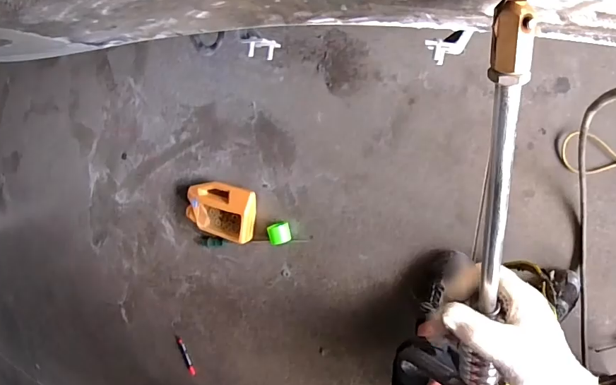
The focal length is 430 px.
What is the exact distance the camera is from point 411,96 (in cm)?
111.8

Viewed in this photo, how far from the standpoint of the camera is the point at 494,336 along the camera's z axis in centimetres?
31.7

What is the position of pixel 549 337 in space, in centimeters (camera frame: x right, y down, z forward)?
(20.6, 12.8, 31.8)

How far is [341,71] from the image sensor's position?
1190 mm

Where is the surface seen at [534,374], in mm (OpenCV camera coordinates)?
(184, 155, 305)

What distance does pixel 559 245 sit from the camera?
1.03 meters

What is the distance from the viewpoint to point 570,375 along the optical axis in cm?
30.3

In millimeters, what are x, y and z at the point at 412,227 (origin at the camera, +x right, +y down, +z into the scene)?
(288, 97, 1159)

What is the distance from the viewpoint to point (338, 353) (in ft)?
4.32

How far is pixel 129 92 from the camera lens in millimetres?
1502

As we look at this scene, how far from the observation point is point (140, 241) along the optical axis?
1.57 m

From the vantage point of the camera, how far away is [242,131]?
1321 millimetres
